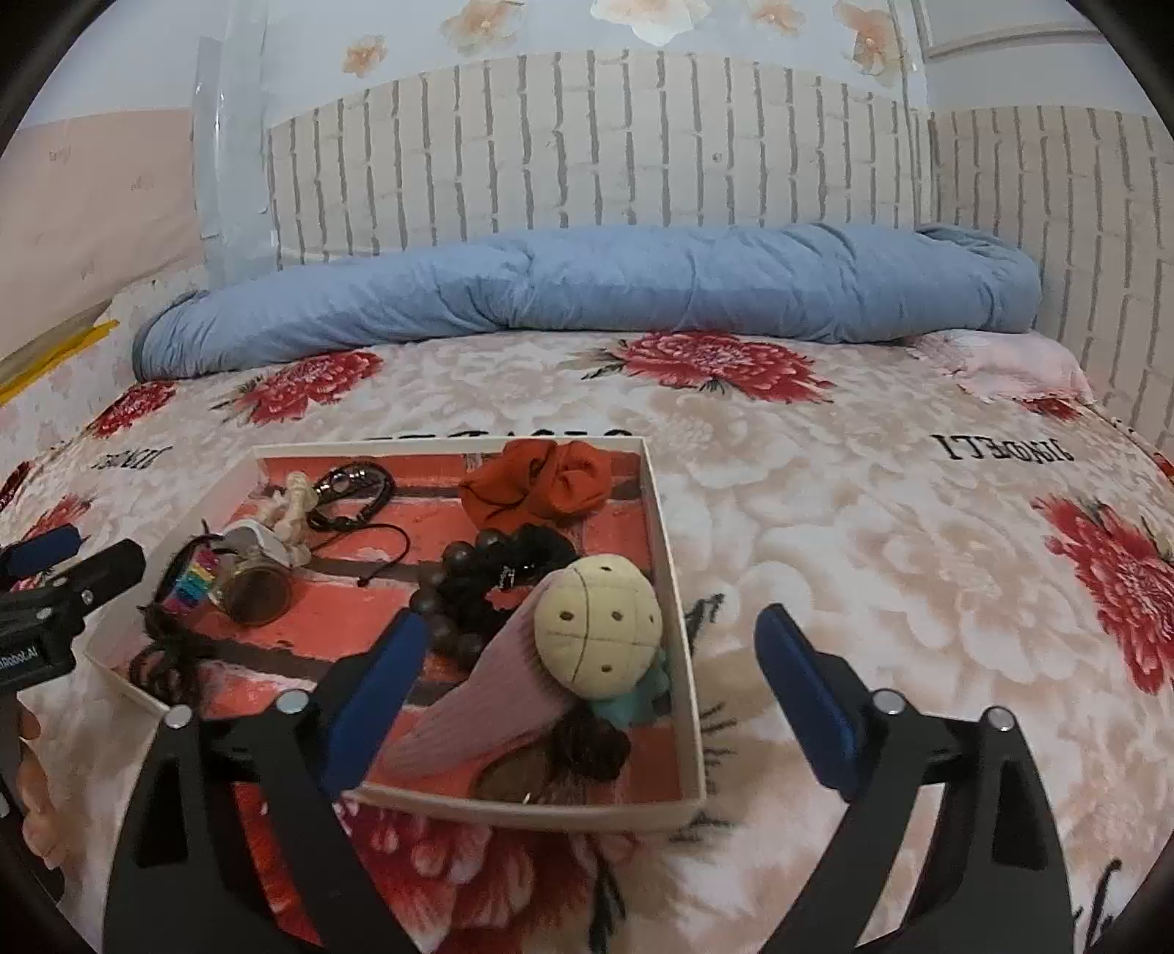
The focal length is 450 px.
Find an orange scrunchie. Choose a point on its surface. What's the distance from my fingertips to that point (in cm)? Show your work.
Where the fingertips would meet: pixel (592, 606), depth: about 12.9 cm
Orange scrunchie: pixel (540, 481), depth: about 24.1 cm
Forward = object depth - fingertip depth = 24.1 - 12.9 = 11.2 cm
Right of the fingertips: about -2.7 cm
Down from the fingertips: about -3.6 cm
Distance = sqrt(forward^2 + right^2 + down^2) = sqrt(11.2^2 + (-2.7)^2 + (-3.6)^2) = 12.1 cm
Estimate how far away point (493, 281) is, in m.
0.625
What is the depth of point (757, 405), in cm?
40.7
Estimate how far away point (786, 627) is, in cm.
9.8
